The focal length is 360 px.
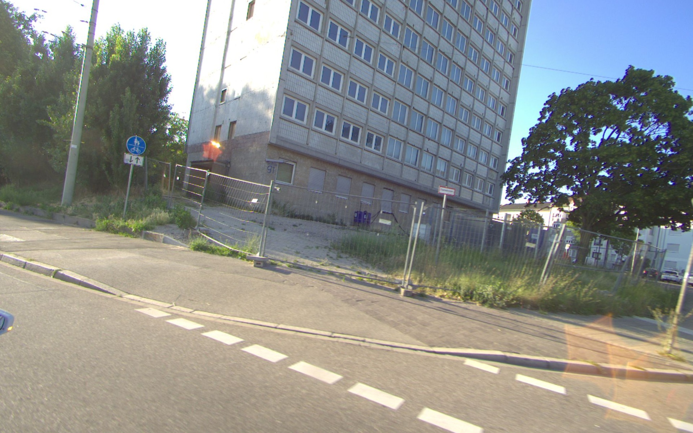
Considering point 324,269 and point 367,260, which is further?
point 367,260

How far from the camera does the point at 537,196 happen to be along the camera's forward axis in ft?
79.8

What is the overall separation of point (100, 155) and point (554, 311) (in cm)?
1983

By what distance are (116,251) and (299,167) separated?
14005mm

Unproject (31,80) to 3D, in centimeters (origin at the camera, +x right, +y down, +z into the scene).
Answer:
(-1845, -816, 2076)

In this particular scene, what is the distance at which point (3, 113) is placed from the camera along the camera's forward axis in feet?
62.2

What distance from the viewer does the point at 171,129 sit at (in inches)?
1857

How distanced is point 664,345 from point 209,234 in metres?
11.4

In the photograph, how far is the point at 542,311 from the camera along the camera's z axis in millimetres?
8292

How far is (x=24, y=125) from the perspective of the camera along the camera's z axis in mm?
19547

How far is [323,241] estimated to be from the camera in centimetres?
1400

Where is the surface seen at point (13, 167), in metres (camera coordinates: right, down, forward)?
(-18.91, -3.18, 20.10)

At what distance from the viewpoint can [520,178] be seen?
78.8 ft

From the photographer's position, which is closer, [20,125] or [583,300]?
[583,300]

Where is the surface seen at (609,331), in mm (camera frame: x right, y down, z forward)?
(5430, 2110, 7385)

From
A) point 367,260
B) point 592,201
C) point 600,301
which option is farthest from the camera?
point 592,201

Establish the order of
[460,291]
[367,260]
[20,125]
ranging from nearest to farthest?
[460,291] → [367,260] → [20,125]

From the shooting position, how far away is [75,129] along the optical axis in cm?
1513

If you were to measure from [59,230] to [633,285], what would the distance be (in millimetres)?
18921

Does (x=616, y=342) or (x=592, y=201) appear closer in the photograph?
(x=616, y=342)

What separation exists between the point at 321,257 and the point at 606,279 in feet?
36.7

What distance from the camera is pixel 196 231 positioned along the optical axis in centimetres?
1086

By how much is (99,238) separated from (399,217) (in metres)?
21.2
